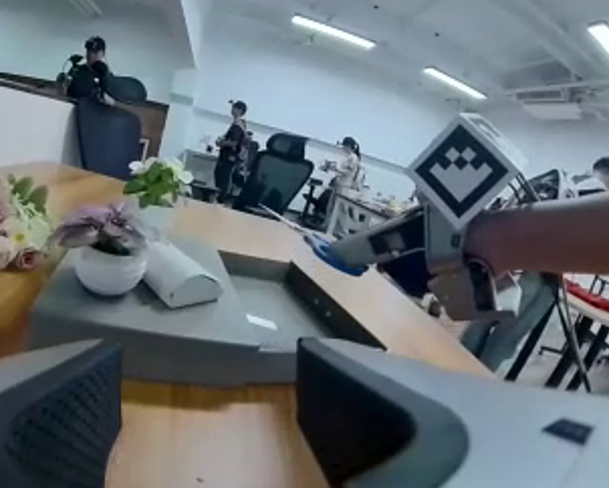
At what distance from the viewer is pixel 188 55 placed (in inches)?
140.72

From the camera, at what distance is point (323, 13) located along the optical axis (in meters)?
3.94

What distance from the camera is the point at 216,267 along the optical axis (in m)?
0.36

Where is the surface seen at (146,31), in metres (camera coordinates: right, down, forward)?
(-2.352, -3.432, 3.669)

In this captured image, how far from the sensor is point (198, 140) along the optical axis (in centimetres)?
451.1

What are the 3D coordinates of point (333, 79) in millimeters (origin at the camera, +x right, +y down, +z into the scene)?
(619, -2744, 4853)

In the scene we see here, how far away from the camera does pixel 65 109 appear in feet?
2.39

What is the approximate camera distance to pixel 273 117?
4.75 meters

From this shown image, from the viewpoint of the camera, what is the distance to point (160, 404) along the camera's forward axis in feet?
0.66

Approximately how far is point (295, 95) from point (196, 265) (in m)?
5.10

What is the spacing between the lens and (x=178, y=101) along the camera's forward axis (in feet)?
13.82

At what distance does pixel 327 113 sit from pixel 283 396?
523.9cm

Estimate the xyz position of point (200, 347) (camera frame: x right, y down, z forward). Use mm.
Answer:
(-76, 83, 225)

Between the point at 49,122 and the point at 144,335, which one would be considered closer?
the point at 144,335

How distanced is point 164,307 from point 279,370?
0.12m

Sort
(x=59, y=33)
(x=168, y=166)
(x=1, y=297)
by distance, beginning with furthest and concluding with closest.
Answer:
(x=59, y=33) > (x=168, y=166) > (x=1, y=297)

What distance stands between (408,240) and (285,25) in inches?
208.58

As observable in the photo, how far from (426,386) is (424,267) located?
0.24 meters

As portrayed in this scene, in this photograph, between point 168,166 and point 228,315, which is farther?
point 168,166

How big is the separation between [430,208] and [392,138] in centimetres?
560.8

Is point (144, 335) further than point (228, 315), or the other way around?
point (228, 315)

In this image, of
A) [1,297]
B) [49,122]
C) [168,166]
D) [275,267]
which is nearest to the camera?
[1,297]

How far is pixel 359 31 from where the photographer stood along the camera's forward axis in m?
4.23
